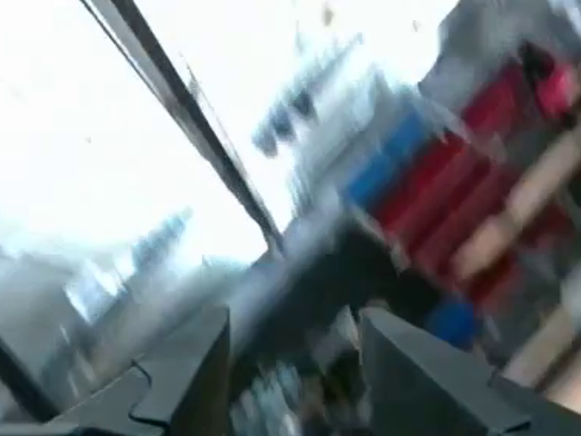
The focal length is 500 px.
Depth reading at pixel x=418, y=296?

around 324 cm

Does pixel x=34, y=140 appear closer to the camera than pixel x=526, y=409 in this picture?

no

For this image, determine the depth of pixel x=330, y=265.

around 332 cm

